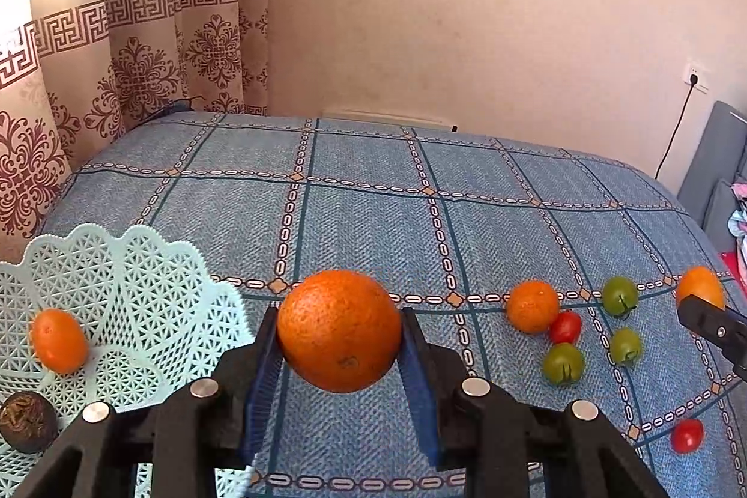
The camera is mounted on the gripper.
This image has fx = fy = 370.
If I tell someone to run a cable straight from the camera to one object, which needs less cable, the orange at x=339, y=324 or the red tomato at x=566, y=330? the orange
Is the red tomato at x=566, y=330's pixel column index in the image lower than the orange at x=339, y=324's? no
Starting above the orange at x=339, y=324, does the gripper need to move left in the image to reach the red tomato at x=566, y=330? no
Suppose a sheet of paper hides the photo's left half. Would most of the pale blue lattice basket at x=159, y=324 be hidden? yes
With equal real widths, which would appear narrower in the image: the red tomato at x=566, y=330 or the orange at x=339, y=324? the red tomato
